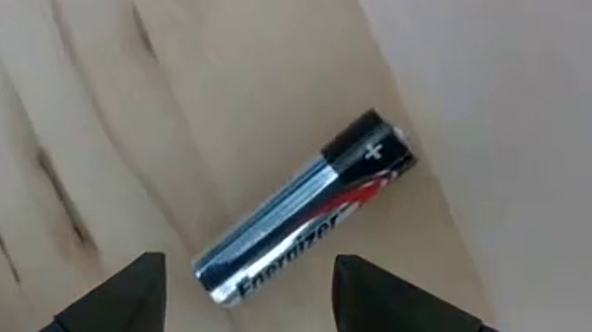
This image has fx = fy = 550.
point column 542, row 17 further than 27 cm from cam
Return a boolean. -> False
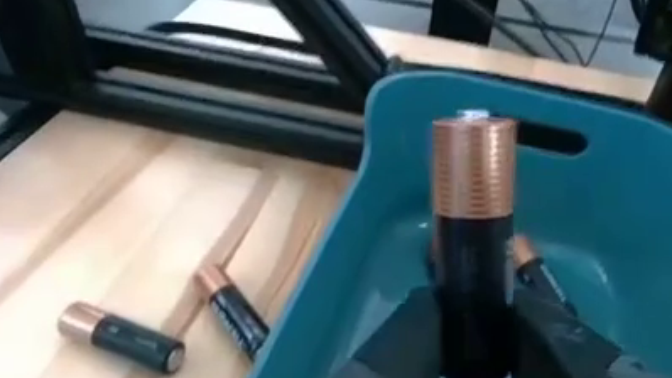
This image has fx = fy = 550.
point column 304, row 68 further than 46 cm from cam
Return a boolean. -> False
